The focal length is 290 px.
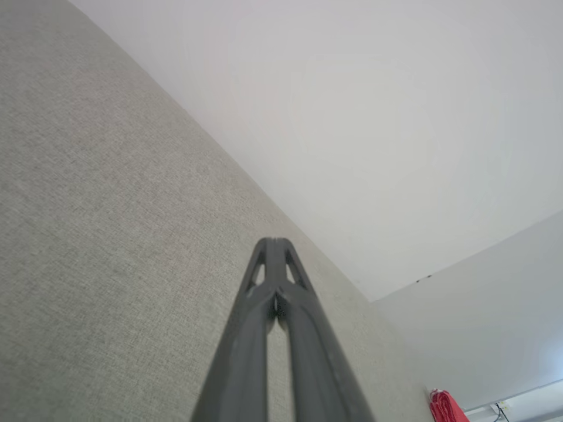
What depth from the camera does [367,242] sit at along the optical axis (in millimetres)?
792

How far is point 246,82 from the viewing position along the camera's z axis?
22.26 inches

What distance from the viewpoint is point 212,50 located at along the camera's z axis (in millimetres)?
533

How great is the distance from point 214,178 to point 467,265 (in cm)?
81.4

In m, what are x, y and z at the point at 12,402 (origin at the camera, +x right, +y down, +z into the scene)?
(-0.125, 0.090, 0.126)

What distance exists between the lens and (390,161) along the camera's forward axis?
0.657m

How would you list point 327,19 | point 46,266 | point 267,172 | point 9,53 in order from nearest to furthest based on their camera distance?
point 46,266
point 9,53
point 327,19
point 267,172

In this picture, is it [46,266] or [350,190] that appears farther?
[350,190]

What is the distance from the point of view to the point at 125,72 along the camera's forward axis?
35.3cm

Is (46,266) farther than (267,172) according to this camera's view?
No

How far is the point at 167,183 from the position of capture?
0.280m

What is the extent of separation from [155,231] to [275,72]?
44.3cm

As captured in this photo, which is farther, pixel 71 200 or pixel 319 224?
pixel 319 224

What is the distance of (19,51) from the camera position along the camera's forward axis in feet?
0.767

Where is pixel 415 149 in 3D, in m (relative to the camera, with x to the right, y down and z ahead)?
(0.297, -0.137, 0.640)

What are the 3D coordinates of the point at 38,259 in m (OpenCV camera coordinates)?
(-0.139, 0.028, 0.159)

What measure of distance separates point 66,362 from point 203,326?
9.1cm

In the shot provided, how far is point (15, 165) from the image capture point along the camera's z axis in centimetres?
17.6

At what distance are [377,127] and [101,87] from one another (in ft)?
1.680

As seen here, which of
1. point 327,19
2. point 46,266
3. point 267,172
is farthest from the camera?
point 267,172

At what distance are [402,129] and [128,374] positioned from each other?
629mm

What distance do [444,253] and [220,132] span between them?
68.4cm

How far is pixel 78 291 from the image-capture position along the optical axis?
167mm
